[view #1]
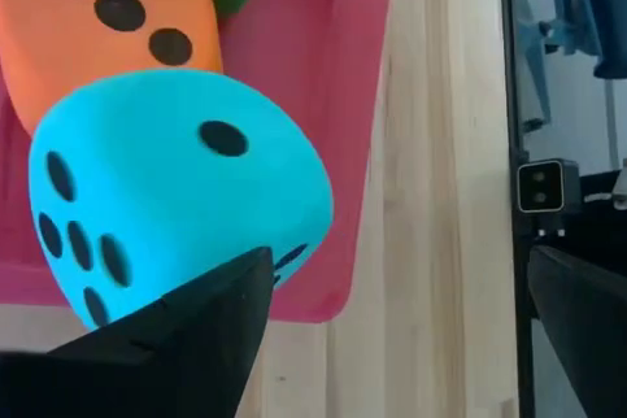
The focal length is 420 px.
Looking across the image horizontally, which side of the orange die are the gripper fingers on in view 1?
Right.
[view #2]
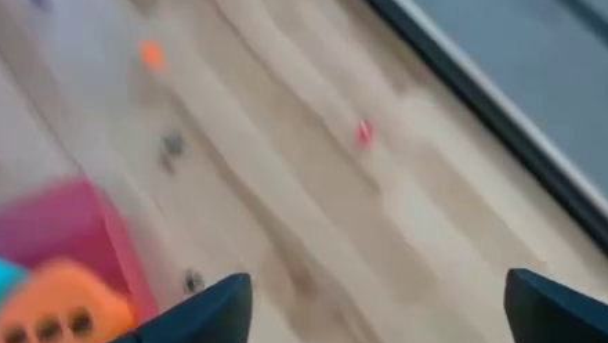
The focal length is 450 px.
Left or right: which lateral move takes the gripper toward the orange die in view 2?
Left.
